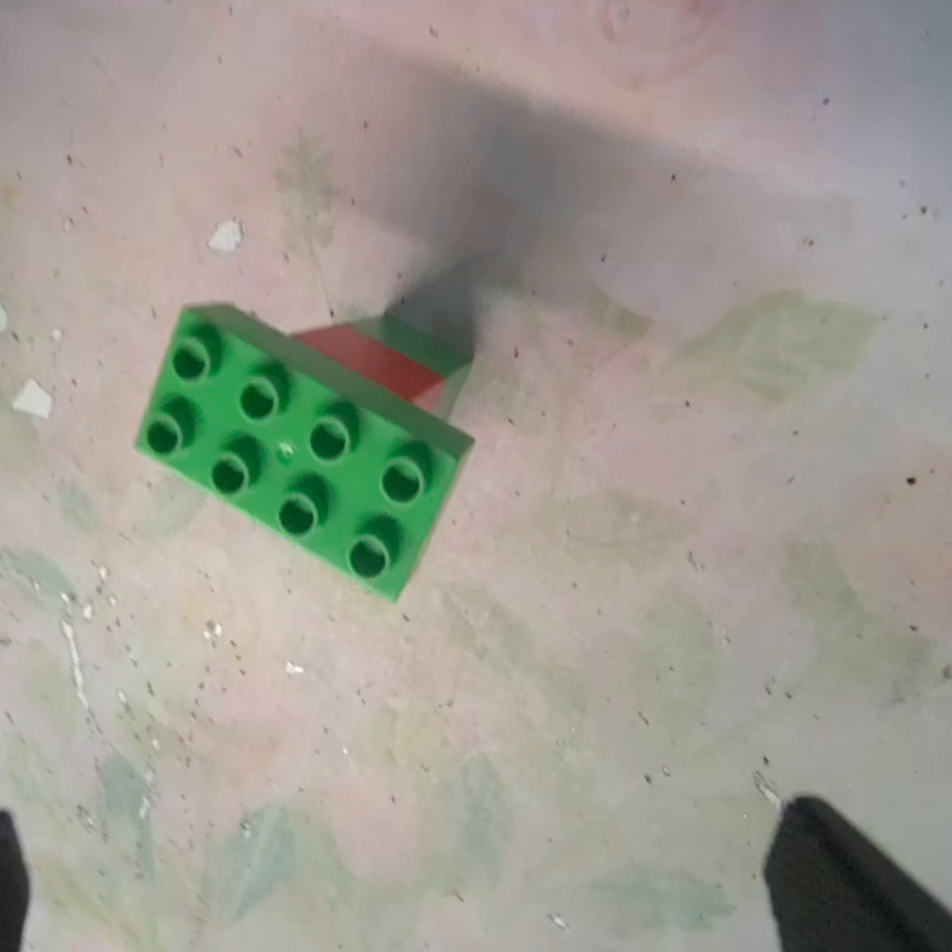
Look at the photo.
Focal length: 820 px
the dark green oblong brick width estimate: 3 centimeters
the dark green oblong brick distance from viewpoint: 16 centimeters
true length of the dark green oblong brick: 6 centimeters
